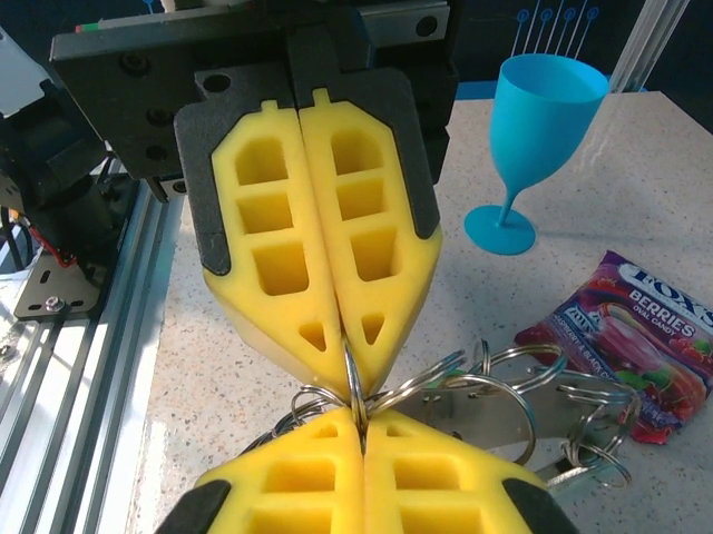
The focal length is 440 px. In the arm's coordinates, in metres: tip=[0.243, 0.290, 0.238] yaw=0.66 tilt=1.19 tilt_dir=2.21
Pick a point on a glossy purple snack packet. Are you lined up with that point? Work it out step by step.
Glossy purple snack packet: pixel (640, 334)
Spot straight below the gripper: (364, 433)
Error right in the image ≈ 0.235 m
Error up in the image ≈ 0.157 m
Image right, in the arm's axes = (cos(yaw), sin(yaw)) = (cos(0.66), sin(0.66)) = (0.790, 0.613)
Image up, in the arm's axes = (-sin(yaw), cos(yaw)) = (-0.613, 0.790)
Move = error right × image right + error up × image up = 0.235 × (0.790, 0.613) + 0.157 × (-0.613, 0.790) = (0.089, 0.268) m
Target = tip + move = (0.243, 0.290) + (0.089, 0.268) = (0.332, 0.558) m
Distance to move = √(0.089² + 0.268²) = 0.282 m
Lined up (within 0.02 m)? 0.282 ≥ 0.02, so no
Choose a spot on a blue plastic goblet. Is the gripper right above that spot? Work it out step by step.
Blue plastic goblet: pixel (540, 121)
Spot straight below the gripper: (364, 433)
Error right in the image ≈ 0.142 m
Error up in the image ≈ 0.267 m
Image right, in the arm's axes = (cos(yaw), sin(yaw)) = (cos(0.66), sin(0.66)) = (0.790, 0.613)
Image up, in the arm's axes = (-sin(yaw), cos(yaw)) = (-0.613, 0.790)
Move = error right × image right + error up × image up = 0.142 × (0.790, 0.613) + 0.267 × (-0.613, 0.790) = (-0.051, 0.298) m
Target = tip + move = (0.243, 0.290) + (-0.051, 0.298) = (0.192, 0.588) m
Distance to move = √((-0.051)² + 0.298²) = 0.302 m
Lined up (within 0.02 m)? 0.302 ≥ 0.02, so no
